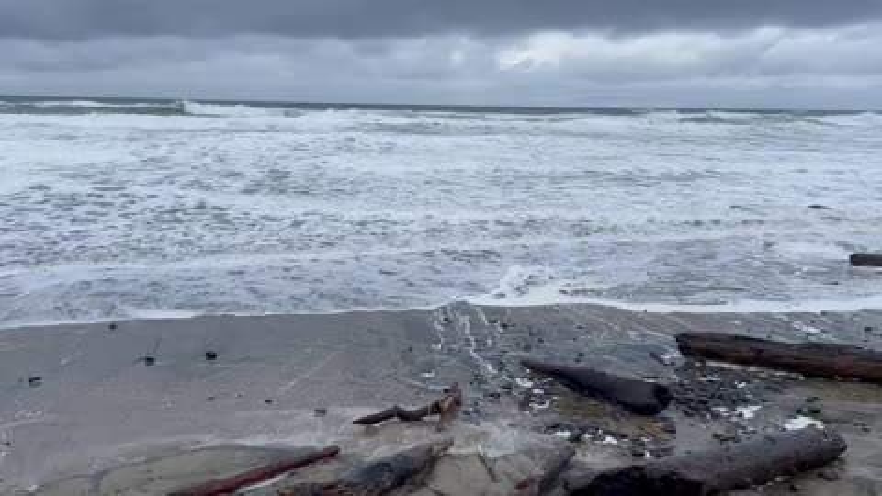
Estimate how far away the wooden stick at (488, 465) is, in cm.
482.0
